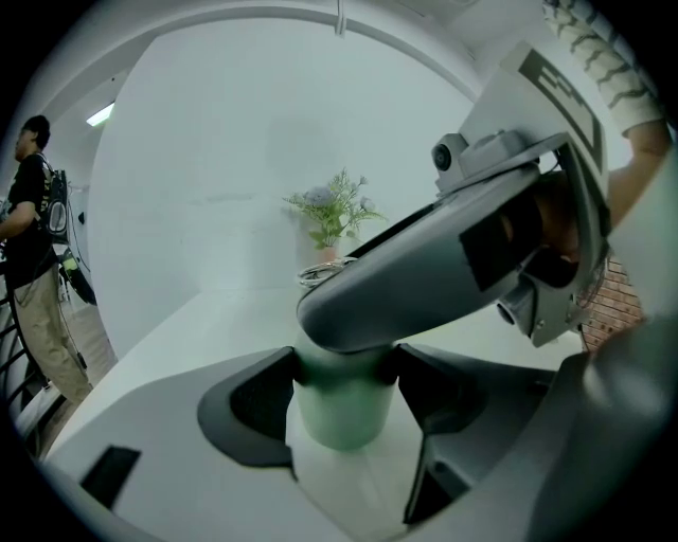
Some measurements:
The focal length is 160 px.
**Question:** So how far away from us is the surface at (199, 314) in this picture, in centimeters?
**Answer:** around 28.8 centimeters

**Question:** how far is the surface at (316, 395) from the pale green bottle at pixel (339, 408) in real life
(in centimeters)
**Answer:** around 1.9 centimeters

**Question:** Find out if the pale green bottle at pixel (339, 408) is farther than 4.5 centimeters from the camera
**Answer:** yes

**Question:** Please verify whether the lens is less than 15 centimeters from the surface at (339, 192).
**Answer:** no

**Question:** From where this photo was taken, how far away is the surface at (284, 215), in centimeters?
**Answer:** around 45.8 centimeters

**Question:** Give me the depth of the surface at (370, 164). (in centimeters)
**Answer:** around 51.2 centimeters

